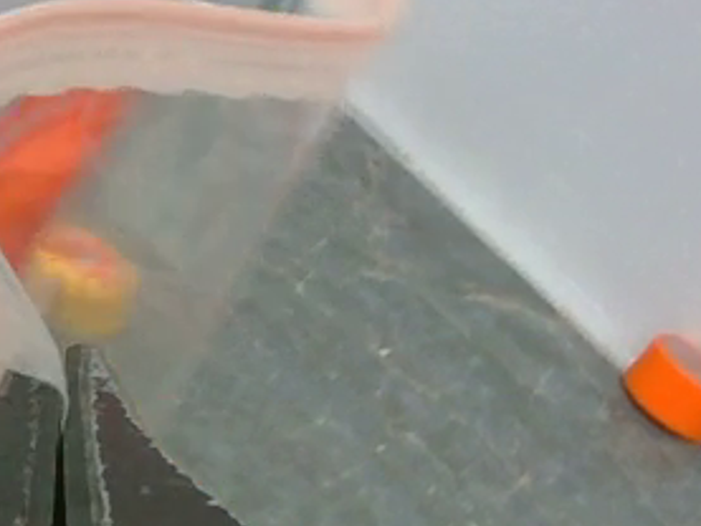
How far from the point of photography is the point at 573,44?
0.766 m

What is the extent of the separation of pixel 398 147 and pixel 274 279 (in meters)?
0.224

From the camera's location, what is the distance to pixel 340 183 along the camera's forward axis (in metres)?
0.793

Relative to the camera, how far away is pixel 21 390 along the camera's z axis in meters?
0.118

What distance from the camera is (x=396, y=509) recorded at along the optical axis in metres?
0.565

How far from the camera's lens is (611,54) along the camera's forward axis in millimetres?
748

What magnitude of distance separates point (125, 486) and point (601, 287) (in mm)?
701

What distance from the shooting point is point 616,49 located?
2.438 ft

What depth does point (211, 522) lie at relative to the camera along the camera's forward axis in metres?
0.086

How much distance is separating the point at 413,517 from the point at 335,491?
0.040m

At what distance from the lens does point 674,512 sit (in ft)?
2.114

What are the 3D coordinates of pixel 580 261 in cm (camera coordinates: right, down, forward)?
(14.5, -0.1, 78.3)

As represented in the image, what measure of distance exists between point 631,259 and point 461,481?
228 millimetres

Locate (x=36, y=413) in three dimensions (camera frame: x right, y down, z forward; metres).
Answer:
(-0.032, 0.016, 0.109)

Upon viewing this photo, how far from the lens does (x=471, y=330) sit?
71.0cm

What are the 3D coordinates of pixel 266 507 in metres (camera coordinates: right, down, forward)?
(-0.042, 0.117, 0.533)

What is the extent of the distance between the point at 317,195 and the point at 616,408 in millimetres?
228
